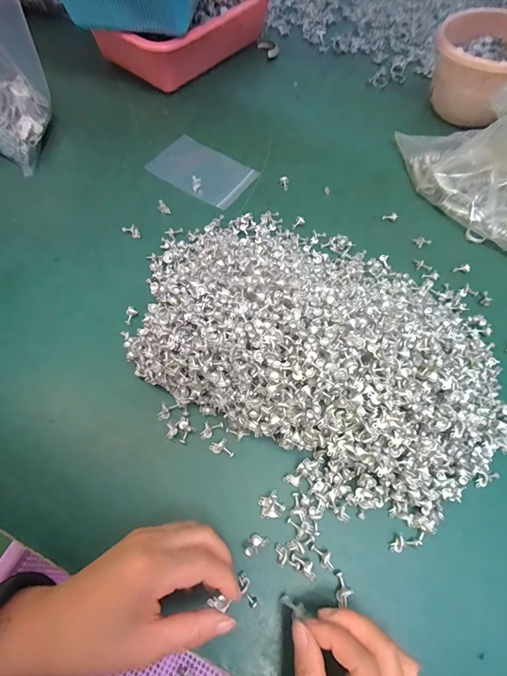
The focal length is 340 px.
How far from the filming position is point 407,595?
9.67 inches

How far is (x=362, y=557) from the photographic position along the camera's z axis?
251mm

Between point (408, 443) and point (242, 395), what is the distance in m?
0.127

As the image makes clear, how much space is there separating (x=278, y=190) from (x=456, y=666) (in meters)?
0.452

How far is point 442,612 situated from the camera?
243mm

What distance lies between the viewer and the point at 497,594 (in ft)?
0.813

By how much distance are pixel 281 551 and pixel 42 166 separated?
480 mm

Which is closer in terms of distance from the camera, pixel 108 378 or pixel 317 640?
pixel 317 640

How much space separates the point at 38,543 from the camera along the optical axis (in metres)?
0.245

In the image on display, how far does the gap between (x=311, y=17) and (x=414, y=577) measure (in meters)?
0.792

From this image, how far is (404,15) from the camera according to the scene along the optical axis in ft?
1.939

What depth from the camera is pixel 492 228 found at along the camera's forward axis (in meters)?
0.382

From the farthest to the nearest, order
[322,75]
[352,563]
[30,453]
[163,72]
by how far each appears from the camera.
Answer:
[322,75] → [163,72] → [30,453] → [352,563]

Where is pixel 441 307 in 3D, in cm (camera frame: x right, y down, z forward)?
(18.7, -3.1, 33.8)

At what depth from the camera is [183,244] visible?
14.28 inches

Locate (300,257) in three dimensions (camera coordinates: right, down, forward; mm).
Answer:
(47, -81, 341)

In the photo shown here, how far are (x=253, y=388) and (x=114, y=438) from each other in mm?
126

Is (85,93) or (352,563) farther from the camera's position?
(85,93)

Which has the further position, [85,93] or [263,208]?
[85,93]

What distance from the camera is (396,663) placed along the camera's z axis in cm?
19.5

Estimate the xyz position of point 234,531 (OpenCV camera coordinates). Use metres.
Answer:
(-0.014, 0.145, 0.256)

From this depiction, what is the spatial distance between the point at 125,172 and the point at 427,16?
1.983 ft

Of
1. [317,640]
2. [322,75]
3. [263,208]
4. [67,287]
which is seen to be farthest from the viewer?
[322,75]
